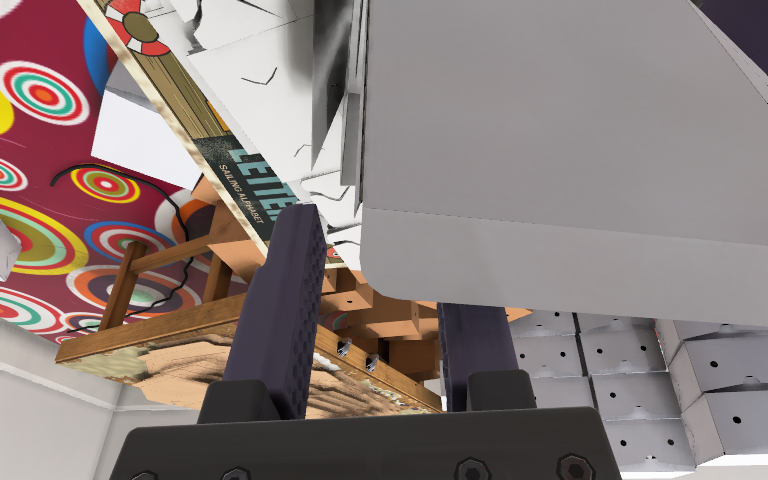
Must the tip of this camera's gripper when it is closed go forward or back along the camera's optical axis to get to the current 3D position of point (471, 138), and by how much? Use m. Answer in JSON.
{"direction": "back", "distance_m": 0.025}

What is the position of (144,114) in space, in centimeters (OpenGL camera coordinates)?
(-25.5, 13.4, -51.0)

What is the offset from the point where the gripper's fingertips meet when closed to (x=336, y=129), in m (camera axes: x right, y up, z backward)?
(-0.031, 0.072, -0.203)

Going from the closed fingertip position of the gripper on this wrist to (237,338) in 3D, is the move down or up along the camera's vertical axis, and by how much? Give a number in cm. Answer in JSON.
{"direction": "down", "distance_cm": 2.4}

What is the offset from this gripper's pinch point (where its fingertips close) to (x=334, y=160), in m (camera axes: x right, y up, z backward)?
(-0.035, 0.055, -0.229)

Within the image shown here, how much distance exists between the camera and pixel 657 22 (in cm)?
15.4

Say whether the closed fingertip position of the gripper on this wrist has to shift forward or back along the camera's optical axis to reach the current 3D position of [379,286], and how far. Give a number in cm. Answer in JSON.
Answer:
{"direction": "back", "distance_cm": 4.7}

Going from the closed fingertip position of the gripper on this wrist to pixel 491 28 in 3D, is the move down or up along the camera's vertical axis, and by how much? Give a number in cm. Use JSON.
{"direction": "up", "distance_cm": 5.5}

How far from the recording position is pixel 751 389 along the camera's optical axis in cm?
61.3

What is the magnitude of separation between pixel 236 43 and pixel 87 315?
1121mm

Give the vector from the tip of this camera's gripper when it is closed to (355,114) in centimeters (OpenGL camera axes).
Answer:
(-1.6, 7.3, -16.9)

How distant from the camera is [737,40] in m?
0.403

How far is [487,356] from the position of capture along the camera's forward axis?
8.5 cm

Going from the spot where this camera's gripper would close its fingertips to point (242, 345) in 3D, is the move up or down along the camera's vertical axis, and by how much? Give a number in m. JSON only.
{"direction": "down", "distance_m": 0.025}

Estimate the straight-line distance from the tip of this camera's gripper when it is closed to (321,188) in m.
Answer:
0.259

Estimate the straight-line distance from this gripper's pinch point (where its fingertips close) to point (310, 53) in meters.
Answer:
0.189

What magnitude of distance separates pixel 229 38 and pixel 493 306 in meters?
0.242

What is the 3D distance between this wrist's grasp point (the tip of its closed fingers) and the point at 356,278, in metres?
0.586

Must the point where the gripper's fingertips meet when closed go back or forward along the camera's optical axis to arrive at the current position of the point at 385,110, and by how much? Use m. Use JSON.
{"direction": "back", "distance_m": 0.023}
